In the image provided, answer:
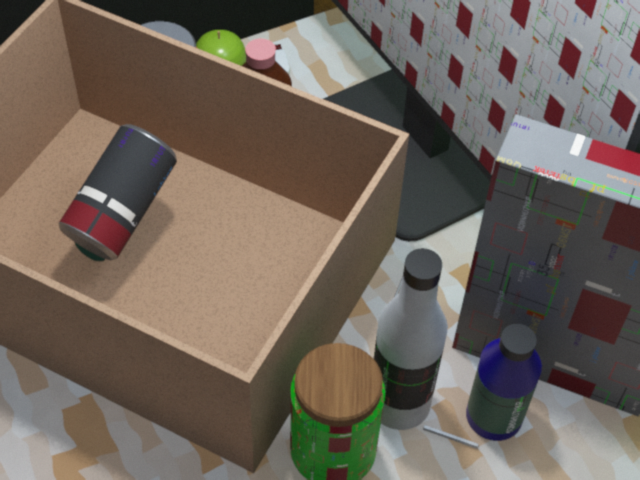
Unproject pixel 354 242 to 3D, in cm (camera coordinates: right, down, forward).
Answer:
(3.1, 0.2, 104.3)

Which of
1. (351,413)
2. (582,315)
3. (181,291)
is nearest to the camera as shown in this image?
(351,413)

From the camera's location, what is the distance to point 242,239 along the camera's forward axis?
1198 millimetres

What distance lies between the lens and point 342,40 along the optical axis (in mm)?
1380

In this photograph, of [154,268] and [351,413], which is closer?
[351,413]

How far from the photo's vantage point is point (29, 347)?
108.6cm

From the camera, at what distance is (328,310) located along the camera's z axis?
105.7 centimetres

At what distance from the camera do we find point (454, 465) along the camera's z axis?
3.465 feet

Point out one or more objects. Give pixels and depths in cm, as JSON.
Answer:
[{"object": "jar", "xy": [336, 413], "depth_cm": 93.5}]

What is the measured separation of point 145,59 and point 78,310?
320 mm

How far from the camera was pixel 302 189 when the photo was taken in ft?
3.956

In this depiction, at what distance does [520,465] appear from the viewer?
1.058m

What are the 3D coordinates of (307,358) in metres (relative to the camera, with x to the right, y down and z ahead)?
(-0.011, 0.100, 0.965)

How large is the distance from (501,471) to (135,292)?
1.317ft

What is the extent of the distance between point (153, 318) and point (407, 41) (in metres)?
0.381

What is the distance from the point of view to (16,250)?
3.878ft

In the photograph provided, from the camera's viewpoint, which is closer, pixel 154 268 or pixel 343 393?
pixel 343 393

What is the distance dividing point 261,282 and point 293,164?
0.126 m
